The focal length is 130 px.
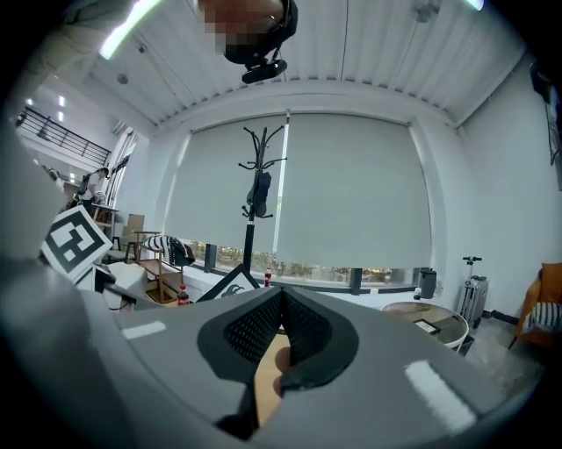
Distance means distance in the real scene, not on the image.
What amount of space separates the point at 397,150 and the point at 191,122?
3074 millimetres

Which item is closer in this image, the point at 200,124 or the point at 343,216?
the point at 343,216

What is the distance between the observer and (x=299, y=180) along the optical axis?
1326mm

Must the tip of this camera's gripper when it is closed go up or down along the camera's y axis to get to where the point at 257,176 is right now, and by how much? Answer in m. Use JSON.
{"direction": "up", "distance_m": 0.343}

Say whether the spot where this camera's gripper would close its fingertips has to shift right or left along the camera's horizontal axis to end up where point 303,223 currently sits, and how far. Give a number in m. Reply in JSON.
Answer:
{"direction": "right", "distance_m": 0.202}

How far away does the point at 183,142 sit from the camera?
1.730 m

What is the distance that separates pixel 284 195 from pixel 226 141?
3.939 ft

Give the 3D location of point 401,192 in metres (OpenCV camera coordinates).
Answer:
(1.262, -0.299, 1.110)

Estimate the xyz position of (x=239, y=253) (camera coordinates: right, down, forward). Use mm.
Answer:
(-505, 387, 1464)

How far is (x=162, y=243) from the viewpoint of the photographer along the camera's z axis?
908 mm

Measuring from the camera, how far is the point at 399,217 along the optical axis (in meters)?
1.082

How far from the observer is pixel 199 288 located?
112.3 centimetres

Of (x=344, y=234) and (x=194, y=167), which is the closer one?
(x=344, y=234)

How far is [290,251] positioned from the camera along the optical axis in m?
1.233

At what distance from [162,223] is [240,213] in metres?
1.358

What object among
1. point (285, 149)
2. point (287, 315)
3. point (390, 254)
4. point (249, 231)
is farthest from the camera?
point (285, 149)

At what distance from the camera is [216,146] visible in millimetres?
1617

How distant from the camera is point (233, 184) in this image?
1452mm

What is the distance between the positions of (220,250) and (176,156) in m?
1.701

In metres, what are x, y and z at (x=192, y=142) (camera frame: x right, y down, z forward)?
(-1.502, -1.304, 1.762)

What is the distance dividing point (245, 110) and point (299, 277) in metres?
2.290

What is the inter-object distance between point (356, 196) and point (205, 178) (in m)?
1.822

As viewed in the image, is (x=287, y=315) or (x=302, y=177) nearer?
(x=287, y=315)

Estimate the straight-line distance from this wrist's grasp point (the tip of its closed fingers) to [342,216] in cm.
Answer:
123.4

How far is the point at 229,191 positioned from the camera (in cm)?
144.5

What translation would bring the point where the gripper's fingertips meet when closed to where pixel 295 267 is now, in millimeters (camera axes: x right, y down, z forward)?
(138, 442, 1224)

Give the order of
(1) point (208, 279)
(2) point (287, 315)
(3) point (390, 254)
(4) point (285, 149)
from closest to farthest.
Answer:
(2) point (287, 315)
(3) point (390, 254)
(1) point (208, 279)
(4) point (285, 149)
